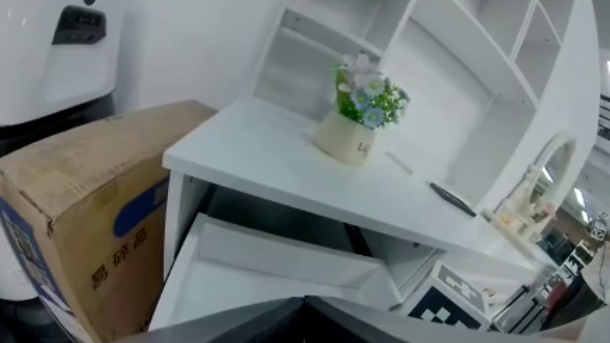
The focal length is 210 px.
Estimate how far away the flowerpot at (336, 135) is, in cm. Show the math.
Actual size ≈ 11.3 cm
Endpoints: (317, 125), (368, 152)
Size in pixels = √((368 - 317)² + (152 - 125)²) = 58 px
Depth = focal length × actual size / size in pixels = 210 × 11.3 / 58 = 40.9 cm
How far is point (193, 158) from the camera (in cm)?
18.1
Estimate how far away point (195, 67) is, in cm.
61.9
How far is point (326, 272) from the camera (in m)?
0.357
